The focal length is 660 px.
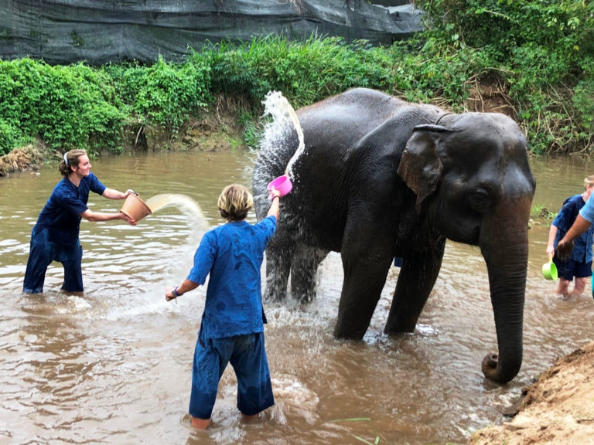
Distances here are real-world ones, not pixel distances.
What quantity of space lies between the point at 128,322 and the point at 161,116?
1197cm

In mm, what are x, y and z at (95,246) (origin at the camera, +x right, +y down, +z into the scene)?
(-2490, 292, 8091)

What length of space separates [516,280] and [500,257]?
0.18 m

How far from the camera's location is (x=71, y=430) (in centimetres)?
377

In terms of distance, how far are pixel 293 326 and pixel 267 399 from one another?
1872mm

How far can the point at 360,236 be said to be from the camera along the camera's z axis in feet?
16.4

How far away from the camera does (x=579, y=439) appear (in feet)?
9.68

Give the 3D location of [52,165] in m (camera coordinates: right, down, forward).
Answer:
(-5.15, -1.20, 13.80)

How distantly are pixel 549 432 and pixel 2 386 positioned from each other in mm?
3331

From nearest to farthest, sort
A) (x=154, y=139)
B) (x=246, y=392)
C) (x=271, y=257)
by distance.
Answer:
(x=246, y=392), (x=271, y=257), (x=154, y=139)

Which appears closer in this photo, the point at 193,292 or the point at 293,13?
the point at 193,292

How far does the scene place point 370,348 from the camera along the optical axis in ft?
17.4

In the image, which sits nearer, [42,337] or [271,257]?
[42,337]

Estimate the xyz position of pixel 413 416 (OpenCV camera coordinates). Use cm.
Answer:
(74, 123, 417)

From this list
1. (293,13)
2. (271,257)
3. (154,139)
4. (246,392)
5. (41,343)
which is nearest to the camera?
(246,392)

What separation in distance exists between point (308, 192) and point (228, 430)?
2389 mm

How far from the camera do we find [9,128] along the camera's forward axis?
509 inches

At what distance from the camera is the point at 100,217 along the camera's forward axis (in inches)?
230

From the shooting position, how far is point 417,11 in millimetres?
23297

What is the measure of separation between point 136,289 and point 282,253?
1546 millimetres

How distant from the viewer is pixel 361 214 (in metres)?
5.01

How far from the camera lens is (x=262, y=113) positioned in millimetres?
18725

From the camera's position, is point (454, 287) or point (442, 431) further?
point (454, 287)
